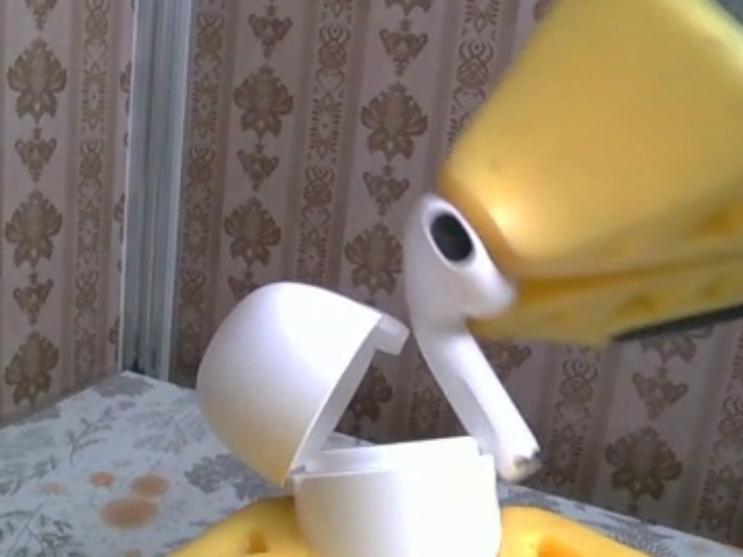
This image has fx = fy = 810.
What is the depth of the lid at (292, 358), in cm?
8.2
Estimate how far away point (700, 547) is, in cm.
64.4
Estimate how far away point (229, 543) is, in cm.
7.8
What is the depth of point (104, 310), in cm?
85.7
